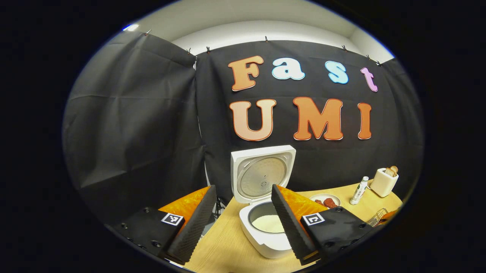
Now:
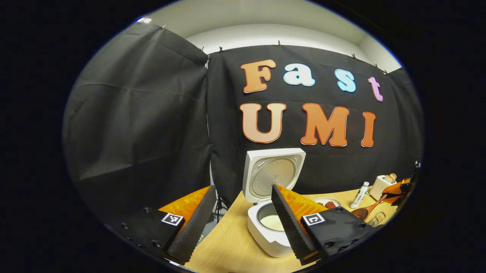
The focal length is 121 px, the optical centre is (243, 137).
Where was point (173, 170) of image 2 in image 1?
[167, 173]
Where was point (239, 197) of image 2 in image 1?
[234, 197]
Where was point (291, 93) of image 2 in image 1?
[280, 88]
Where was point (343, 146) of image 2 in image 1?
[339, 139]
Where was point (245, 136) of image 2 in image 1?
[237, 135]
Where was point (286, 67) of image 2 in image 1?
[274, 62]
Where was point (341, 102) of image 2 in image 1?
[333, 94]
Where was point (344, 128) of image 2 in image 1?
[339, 121]
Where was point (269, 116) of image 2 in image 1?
[259, 113]
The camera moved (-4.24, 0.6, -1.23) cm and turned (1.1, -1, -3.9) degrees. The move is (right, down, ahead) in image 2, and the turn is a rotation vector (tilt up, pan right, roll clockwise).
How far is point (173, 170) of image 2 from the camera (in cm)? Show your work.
In image 1: (167, 173)
Lens distortion: too large to triangulate
Depth: about 60.5 cm
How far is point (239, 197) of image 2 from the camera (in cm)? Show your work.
In image 1: (234, 197)
Lens distortion: too large to triangulate
Depth: about 65.3 cm
